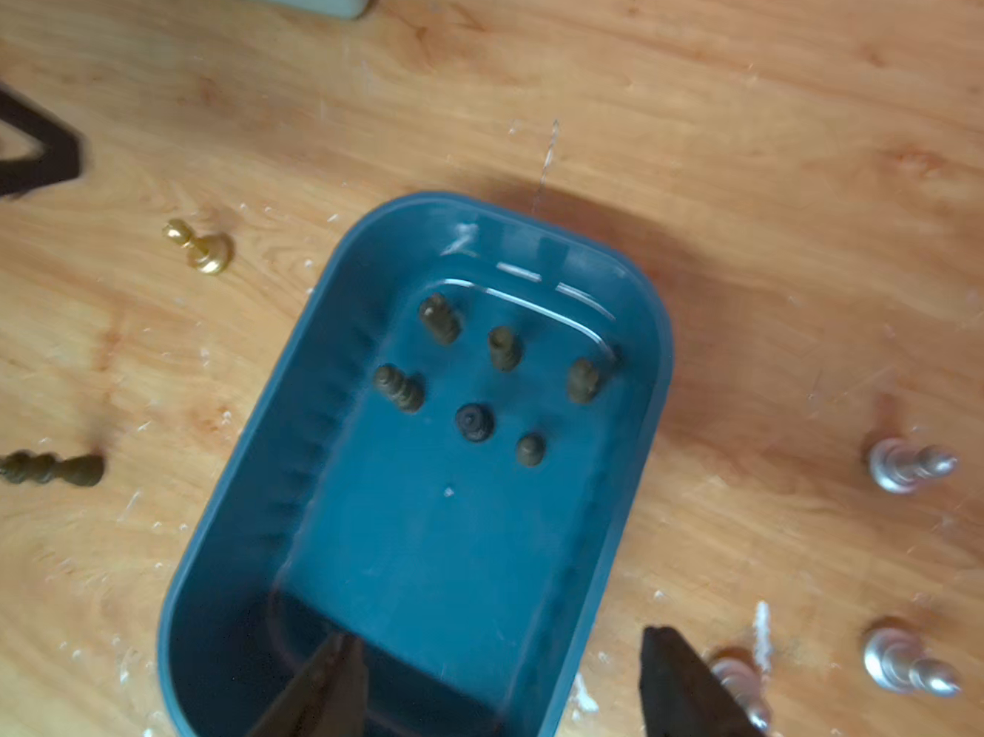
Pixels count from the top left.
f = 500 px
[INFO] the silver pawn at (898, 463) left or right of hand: right
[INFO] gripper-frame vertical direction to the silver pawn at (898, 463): down
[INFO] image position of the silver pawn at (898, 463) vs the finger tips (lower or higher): higher
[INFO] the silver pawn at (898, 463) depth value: 9.4 in
